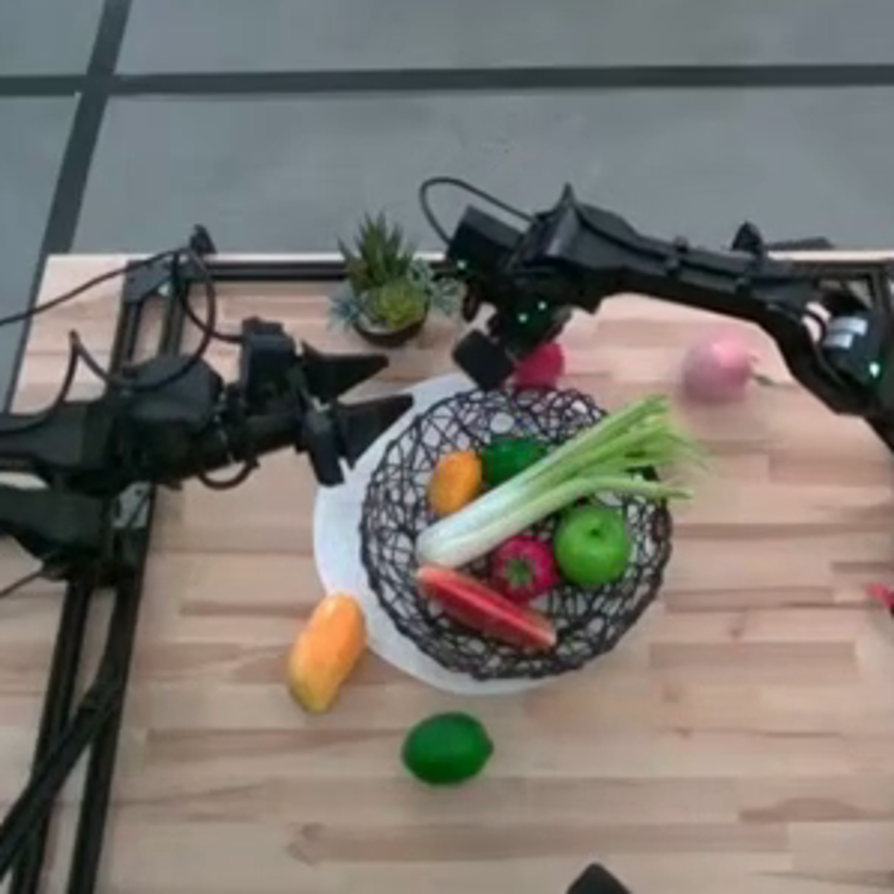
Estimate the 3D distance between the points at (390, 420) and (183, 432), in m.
0.168
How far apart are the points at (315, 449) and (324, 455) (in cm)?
0.9
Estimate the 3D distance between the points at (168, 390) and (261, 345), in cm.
8.3
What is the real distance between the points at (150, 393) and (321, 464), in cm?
13.7
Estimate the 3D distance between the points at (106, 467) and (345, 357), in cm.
22.3
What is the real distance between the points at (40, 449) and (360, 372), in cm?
27.0
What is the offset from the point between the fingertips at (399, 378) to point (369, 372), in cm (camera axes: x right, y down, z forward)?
-3.1, -0.6, 2.9
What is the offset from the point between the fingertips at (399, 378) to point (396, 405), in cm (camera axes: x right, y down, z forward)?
0.2, 2.4, -4.1
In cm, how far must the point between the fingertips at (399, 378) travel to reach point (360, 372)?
4.7
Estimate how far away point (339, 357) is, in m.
0.862
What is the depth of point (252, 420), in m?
0.783
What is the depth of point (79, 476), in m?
0.759
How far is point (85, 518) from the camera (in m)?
0.916
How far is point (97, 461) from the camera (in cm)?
75.5
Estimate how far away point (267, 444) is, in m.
0.793
